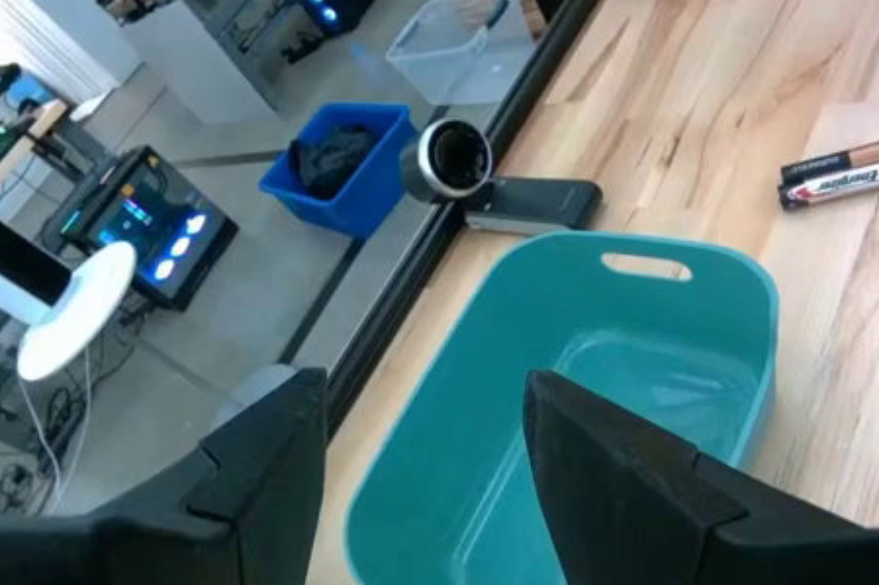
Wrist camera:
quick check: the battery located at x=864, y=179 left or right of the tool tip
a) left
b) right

b

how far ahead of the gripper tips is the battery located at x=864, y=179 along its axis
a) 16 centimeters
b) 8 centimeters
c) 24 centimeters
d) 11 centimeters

c

